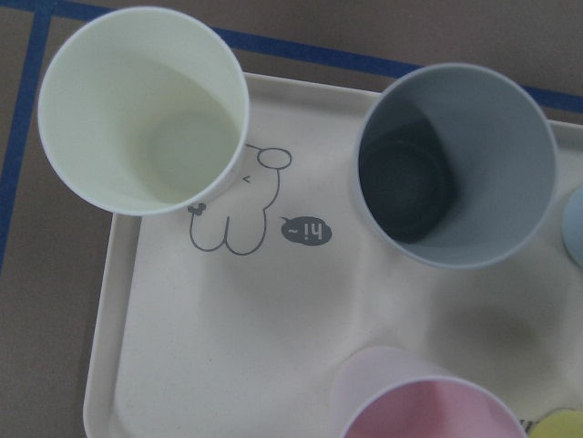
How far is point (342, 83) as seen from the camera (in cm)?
24.3

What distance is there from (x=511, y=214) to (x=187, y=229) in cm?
16.1

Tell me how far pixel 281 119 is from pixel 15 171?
15.2 centimetres

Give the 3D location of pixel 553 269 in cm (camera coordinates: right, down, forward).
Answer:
(14.9, 2.7, 24.1)

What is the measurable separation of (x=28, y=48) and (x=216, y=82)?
0.421 feet

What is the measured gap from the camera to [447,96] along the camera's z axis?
0.18m

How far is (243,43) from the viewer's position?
24.3cm

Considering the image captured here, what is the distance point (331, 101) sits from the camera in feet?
0.78

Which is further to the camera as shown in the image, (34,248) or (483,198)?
(34,248)

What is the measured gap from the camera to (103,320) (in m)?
0.23

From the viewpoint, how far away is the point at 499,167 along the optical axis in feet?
0.61

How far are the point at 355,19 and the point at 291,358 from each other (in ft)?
0.65

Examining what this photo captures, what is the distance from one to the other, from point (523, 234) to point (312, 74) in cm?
14.4

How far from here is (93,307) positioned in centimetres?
23.5

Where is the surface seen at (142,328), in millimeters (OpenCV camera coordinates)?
(-83, 59, 234)

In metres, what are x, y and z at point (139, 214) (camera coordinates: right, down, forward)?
(-0.054, -0.002, 0.151)

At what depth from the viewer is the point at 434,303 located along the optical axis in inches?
9.44

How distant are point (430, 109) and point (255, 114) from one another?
9.6cm

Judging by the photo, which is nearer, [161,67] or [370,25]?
[161,67]

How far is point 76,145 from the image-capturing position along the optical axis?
16.5cm
